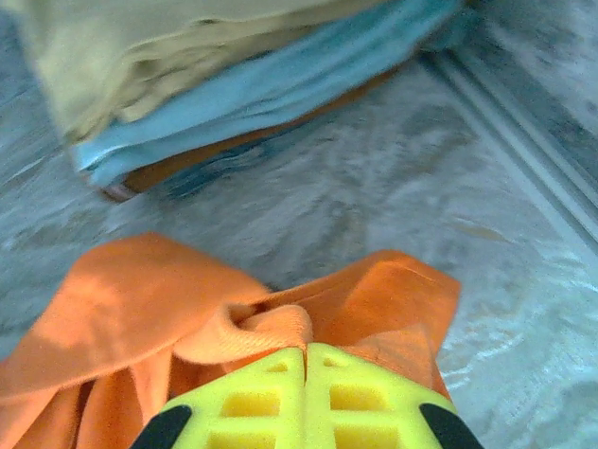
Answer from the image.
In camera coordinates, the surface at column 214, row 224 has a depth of 37.3 centimeters.
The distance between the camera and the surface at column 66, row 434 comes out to 26.4 centimeters.
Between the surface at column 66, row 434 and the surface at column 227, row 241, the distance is 19.5 centimeters.
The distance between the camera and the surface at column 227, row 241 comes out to 36.6 centimeters.
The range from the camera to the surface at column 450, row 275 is 31.4 centimeters.
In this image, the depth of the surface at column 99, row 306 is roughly 25.2 centimeters.
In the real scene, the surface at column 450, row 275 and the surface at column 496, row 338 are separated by 6.0 centimeters, point to point.
